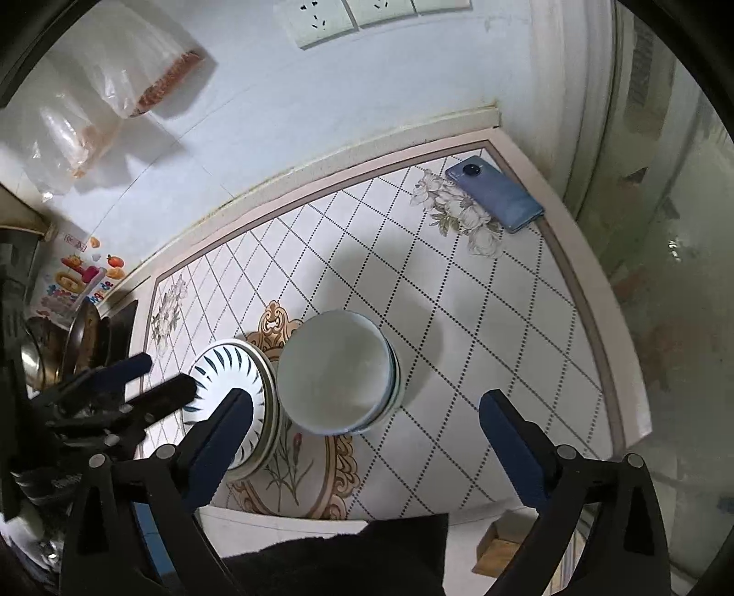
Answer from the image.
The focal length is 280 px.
Between the bowl @ (337,372) and the plate @ (229,380), what's the distance, in cm? Digits only.
19.4
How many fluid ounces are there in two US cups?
16 fluid ounces
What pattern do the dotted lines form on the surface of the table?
The dotted lines form a diamond-shaped lattice pattern.
Checking: how far is the phone @ (496,193) from my camera right now, in cm? Digits only.
35.7
What's the z-distance of the bowl @ (337,372) from the camera, in cm? Digits only.
28.9
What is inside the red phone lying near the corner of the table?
The phone near the corner of the table is blue rather than red, and its contents cannot be seen.
From the camera, how far is the plate @ (229,380), in cm? Digits only.
37.2
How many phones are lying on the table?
There is one phone lying on the table.
